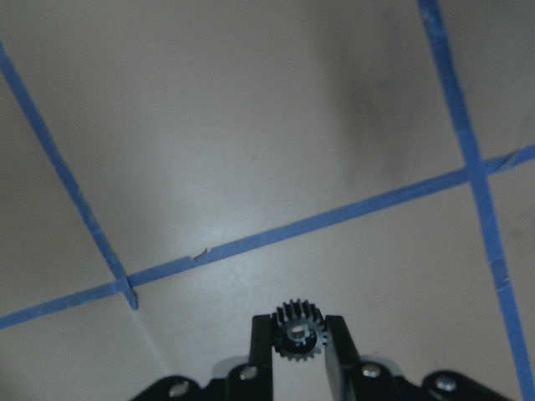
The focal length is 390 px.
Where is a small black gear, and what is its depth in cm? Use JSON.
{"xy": [299, 337], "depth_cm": 14.1}
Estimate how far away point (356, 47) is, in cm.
21.8
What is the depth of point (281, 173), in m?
0.245
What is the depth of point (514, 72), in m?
0.215
